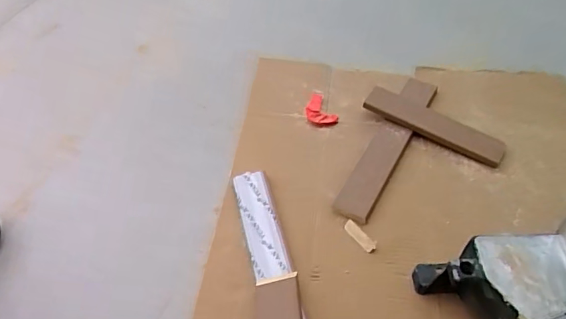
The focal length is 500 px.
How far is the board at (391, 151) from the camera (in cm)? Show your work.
Endpoints: (420, 80), (346, 217)
Actual size ≈ 23.4 cm
Apparent size = √((420 − 346)² + (217 − 80)²) = 156 px
Distance = focal length × actual size ÷ apparent size = 500 × 23.4 ÷ 156 = 75.0 cm
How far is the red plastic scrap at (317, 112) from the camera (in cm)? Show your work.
Endpoints: (312, 93), (334, 124)
Actual size ≈ 6.1 cm
Apparent size = √((334 − 312)² + (124 − 93)²) = 38 px
Distance = focal length × actual size ÷ apparent size = 500 × 6.1 ÷ 38 = 80.3 cm
